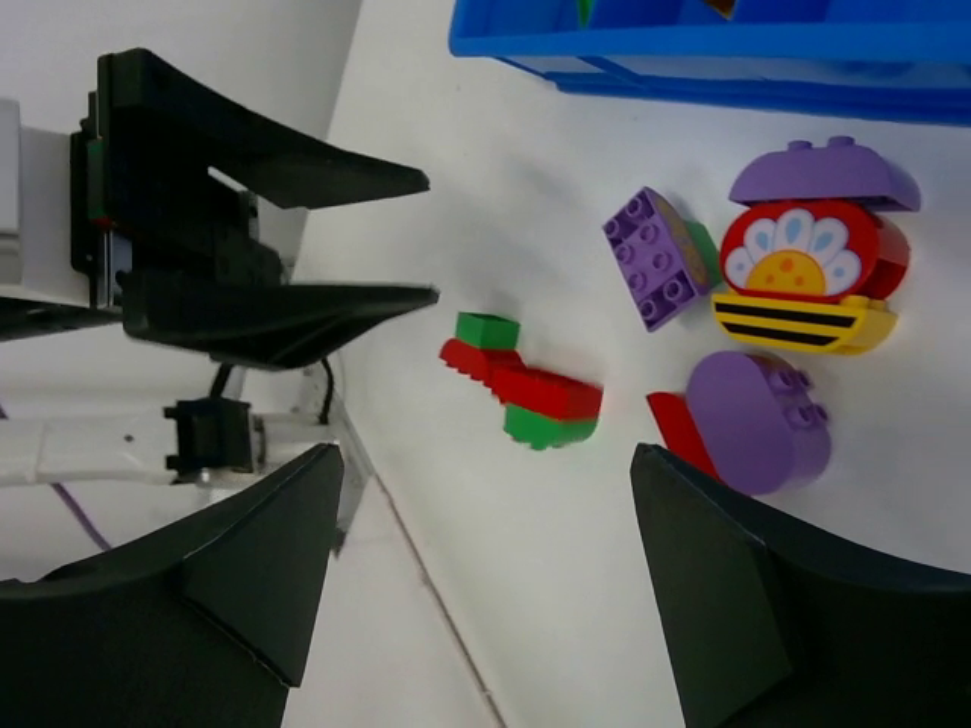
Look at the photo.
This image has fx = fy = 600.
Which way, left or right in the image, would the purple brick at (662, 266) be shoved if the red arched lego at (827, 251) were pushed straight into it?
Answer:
left
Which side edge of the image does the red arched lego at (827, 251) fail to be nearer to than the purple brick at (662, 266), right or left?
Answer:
left
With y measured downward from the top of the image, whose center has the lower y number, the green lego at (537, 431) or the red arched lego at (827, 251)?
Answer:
the red arched lego
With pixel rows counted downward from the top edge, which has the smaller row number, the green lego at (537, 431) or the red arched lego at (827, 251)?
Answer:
the red arched lego
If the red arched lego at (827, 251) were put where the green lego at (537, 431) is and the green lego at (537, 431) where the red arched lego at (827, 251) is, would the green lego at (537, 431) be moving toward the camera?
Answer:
yes
